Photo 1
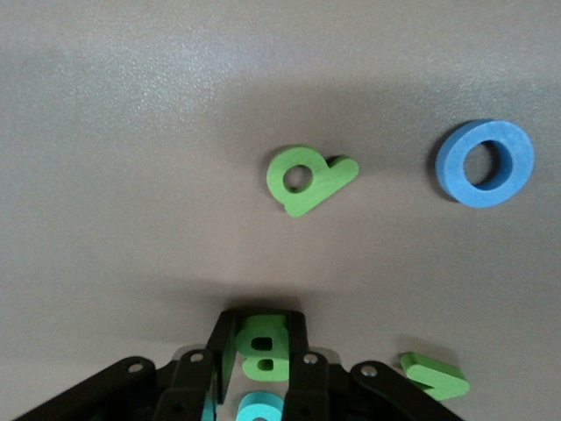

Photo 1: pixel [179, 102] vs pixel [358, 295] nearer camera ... pixel [179, 102]
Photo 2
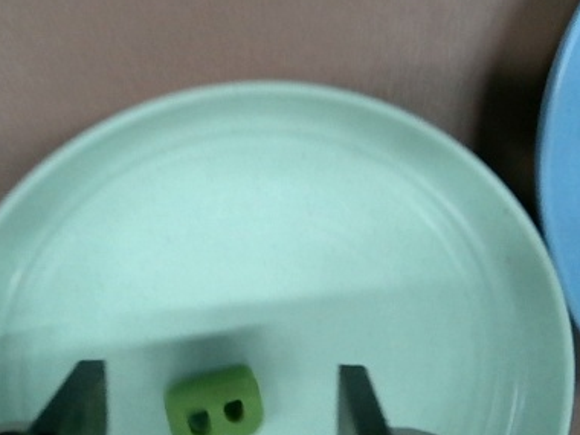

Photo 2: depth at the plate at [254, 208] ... 7 inches
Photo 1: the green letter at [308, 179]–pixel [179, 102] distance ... 2 inches
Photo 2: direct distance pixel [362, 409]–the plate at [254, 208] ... 3 inches
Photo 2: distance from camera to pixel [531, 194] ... 8 inches
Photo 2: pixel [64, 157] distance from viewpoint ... 6 inches
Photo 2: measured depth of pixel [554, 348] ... 7 inches
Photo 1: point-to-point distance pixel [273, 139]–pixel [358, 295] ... 3 inches
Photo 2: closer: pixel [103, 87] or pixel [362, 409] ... pixel [362, 409]
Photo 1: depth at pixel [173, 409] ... 3 inches
